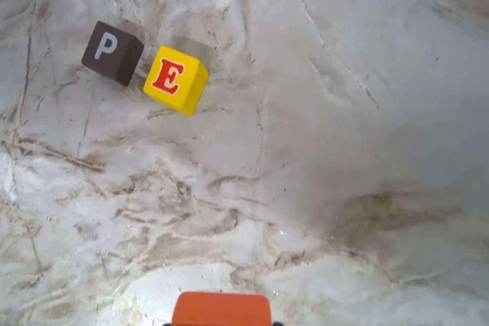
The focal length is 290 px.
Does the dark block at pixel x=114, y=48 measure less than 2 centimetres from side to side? nope
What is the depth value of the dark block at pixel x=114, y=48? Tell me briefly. I'd say 18.8 centimetres.
